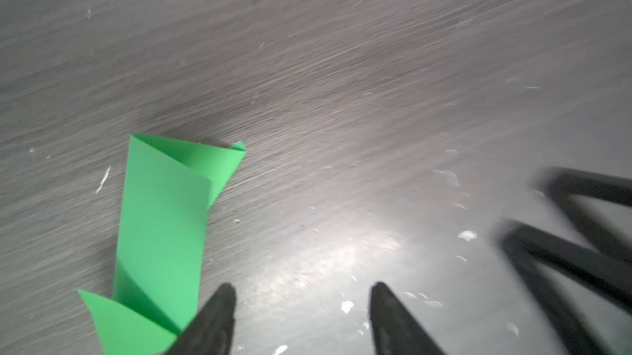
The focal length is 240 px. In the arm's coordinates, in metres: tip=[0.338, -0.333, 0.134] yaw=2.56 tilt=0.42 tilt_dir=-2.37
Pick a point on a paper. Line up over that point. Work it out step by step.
Paper: at (139, 334)
Going straight down, the gripper lands at: (285, 215)
Error right in the image ~ -0.107 m
Error up in the image ~ -0.069 m
Image right, in the arm's axes = (cos(yaw), sin(yaw)) = (cos(2.56), sin(2.56)) = (-0.836, 0.549)
Image up, in the arm's axes = (-sin(yaw), cos(yaw)) = (-0.549, -0.836)
Move = error right * image right + error up * image up = -0.107 * (-0.836, 0.549) + (-0.069) * (-0.549, -0.836) = (0.127, -0.001) m
Target = tip + move = (0.338, -0.333) + (0.127, -0.001) = (0.465, -0.334) m
Distance to move = sqrt(0.127**2 + (-0.001)**2) = 0.127 m
Lined up already (within 0.02 m)? 0.127 >= 0.02, so no
